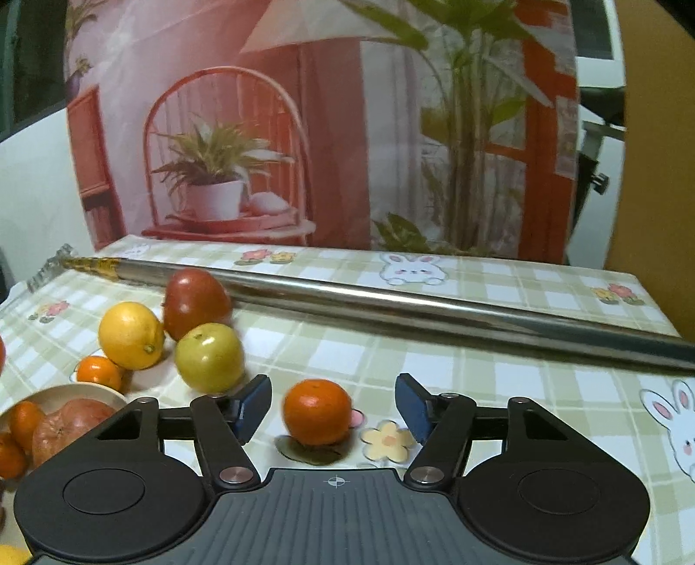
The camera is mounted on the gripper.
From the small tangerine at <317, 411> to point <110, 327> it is 17 centimeters.
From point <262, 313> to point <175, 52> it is 63 centimeters.
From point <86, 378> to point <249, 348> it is 13 centimeters.
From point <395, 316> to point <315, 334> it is 6 centimeters.
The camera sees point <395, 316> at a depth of 24 centimeters.
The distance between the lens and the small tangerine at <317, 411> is 16 centimeters.
